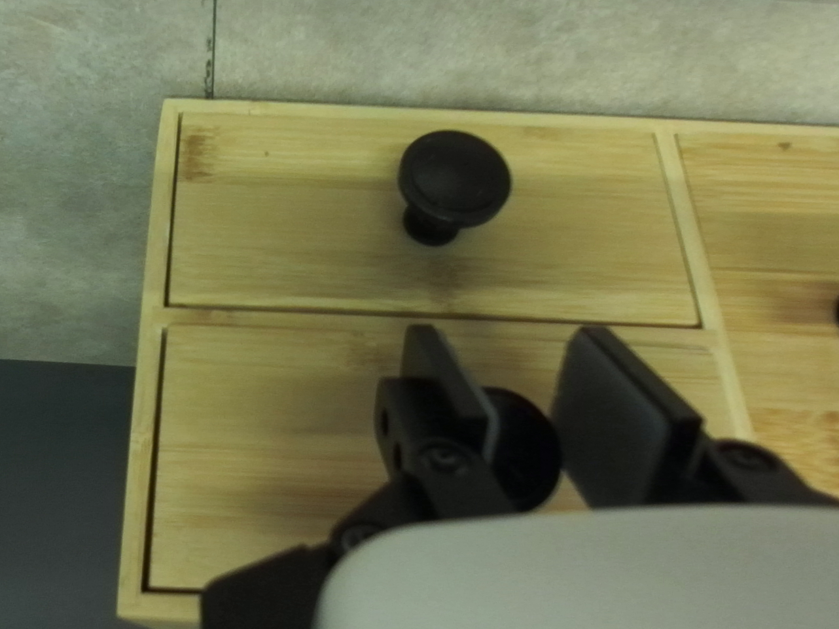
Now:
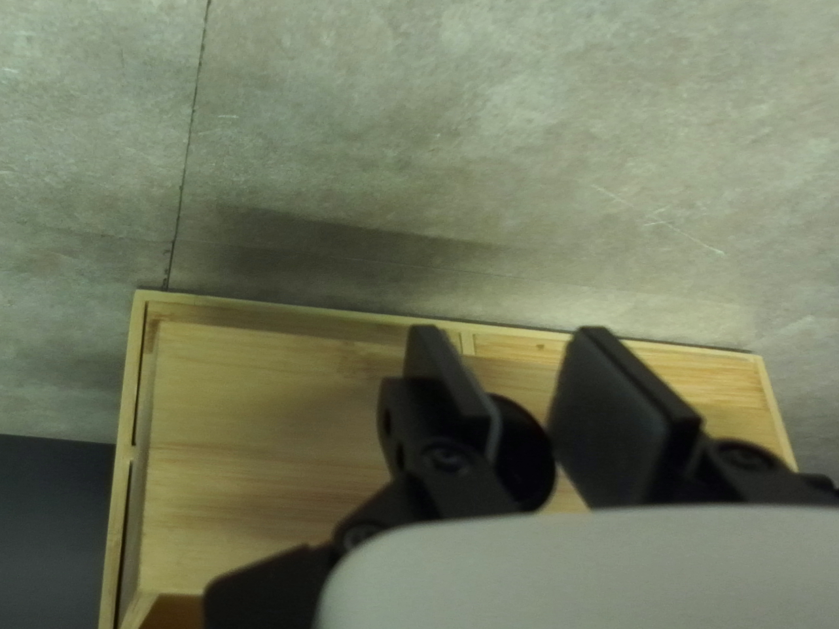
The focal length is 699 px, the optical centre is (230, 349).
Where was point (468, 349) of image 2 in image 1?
[678, 148]
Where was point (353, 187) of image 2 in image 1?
out of view
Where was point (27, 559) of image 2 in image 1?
[72, 507]
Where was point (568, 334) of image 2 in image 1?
[833, 121]
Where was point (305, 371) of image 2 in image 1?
moved
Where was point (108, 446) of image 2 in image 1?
hidden
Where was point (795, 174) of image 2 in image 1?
out of view
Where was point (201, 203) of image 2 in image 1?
out of view
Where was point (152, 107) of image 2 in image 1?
out of view
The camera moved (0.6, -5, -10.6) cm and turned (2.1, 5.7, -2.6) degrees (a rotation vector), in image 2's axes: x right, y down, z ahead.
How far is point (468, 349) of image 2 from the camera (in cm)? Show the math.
Same point in image 1: (678, 148)
Lens distortion: small
Corrected for the turn = (678, 148) rotated by (-2.1, -5.7, 2.6) degrees = (589, 203)
Parallax in y = 203 - 349 = -146 px
Pixels from centre = 203 - 349 = -146 px
Depth = (focal length × move down - pixels from centre × move ahead) / parallax = (699 × (-5) - (-146) × (-10.6)) / (-146) = (-3495 - 1547.6) / (-146) = -5042.6 / (-146) = 34.5 cm
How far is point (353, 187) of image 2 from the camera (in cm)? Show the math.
Same point in image 1: out of view, so can't triangulate
Estimated depth ≈ 26.2 cm
